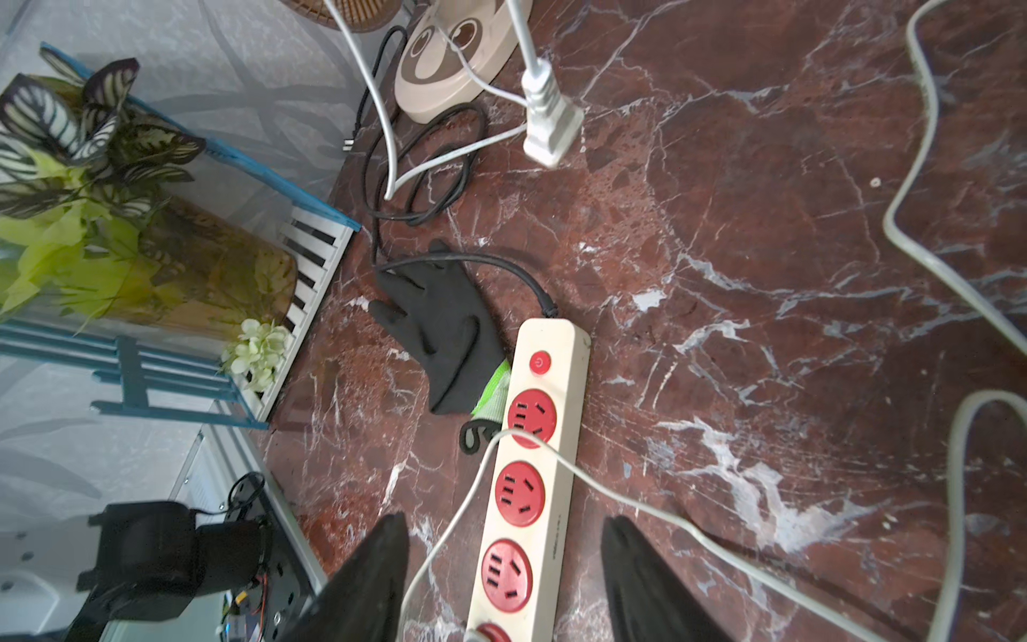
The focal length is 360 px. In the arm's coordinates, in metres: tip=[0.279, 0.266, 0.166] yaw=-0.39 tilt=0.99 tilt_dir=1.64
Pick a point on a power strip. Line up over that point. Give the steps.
Power strip: pixel (511, 613)
Going straight down, the gripper lands at: (642, 504)
Error right in the image: about -0.082 m
Error up in the image: about -0.058 m
Image right, in the arm's axes = (cos(yaw), sin(yaw)) = (cos(-0.39), sin(-0.39)) = (0.925, -0.380)
Image up, in the arm's axes = (-sin(yaw), cos(yaw)) = (0.380, 0.925)
Move = error right * image right + error up * image up = -0.082 * (0.925, -0.380) + (-0.058) * (0.380, 0.925) = (-0.098, -0.022) m
Goal = tip + move = (0.279, 0.266) + (-0.098, -0.022) = (0.181, 0.244) m
Length of the move = sqrt((-0.098)^2 + (-0.022)^2) = 0.100 m
Already lined up (within 0.02 m)? 0.100 >= 0.02, so no
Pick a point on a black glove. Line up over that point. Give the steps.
Black glove: pixel (440, 324)
Going straight down, the gripper lands at: (642, 504)
Error right in the image: about -0.168 m
Error up in the image: about 0.138 m
Image right, in the arm's axes = (cos(yaw), sin(yaw)) = (cos(-0.39), sin(-0.39)) = (0.925, -0.380)
Image up, in the arm's axes = (-sin(yaw), cos(yaw)) = (0.380, 0.925)
Move = error right * image right + error up * image up = -0.168 * (0.925, -0.380) + 0.138 * (0.380, 0.925) = (-0.103, 0.191) m
Goal = tip + move = (0.279, 0.266) + (-0.103, 0.191) = (0.176, 0.457) m
Length of the move = sqrt((-0.103)^2 + 0.191^2) = 0.217 m
Already lined up (within 0.02 m)? 0.217 >= 0.02, so no
